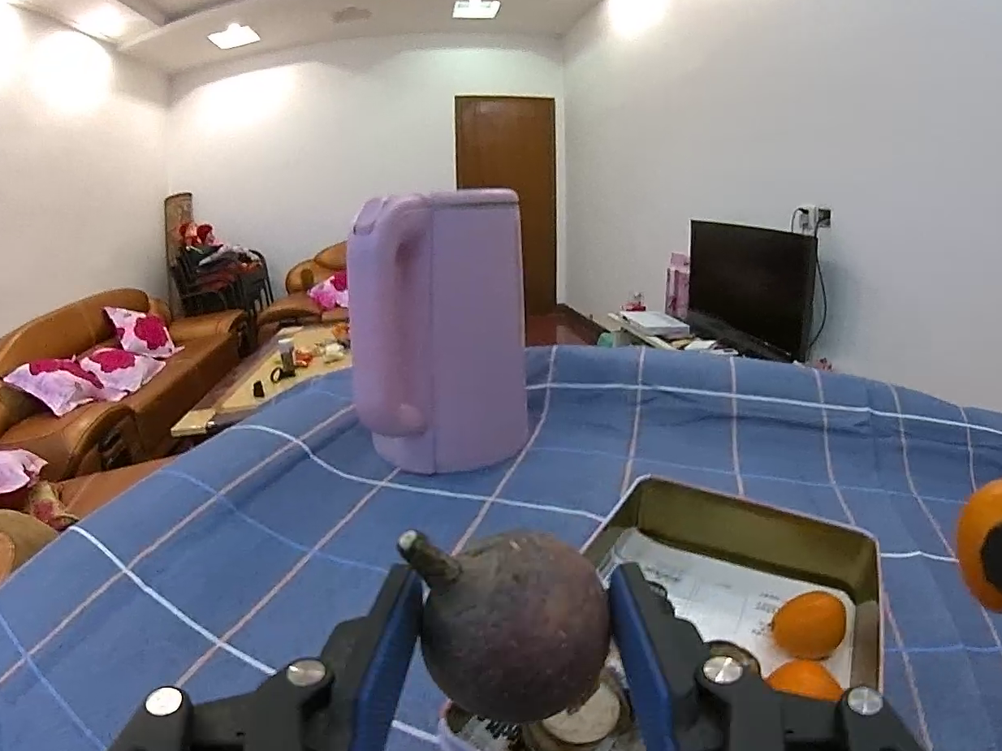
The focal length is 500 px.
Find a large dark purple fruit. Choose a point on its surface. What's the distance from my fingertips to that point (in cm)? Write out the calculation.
Where the fingertips would meet: pixel (513, 580), depth ≈ 13.1 cm
Large dark purple fruit: pixel (517, 611), depth ≈ 10.0 cm
Forward = object depth - fingertip depth = 10.0 - 13.1 = -3.1 cm
Right of the fingertips ≈ 0.1 cm
Down from the fingertips ≈ -0.1 cm
Distance = √(forward² + right² + down²) = √((-3.1)² + 0.1² + (-0.1)²) = 3.1 cm
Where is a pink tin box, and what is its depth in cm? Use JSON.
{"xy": [733, 531], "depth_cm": 27.2}
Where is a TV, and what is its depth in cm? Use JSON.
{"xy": [752, 278], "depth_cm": 165.2}
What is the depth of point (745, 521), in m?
0.266
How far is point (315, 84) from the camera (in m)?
3.121
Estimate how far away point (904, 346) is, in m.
1.144
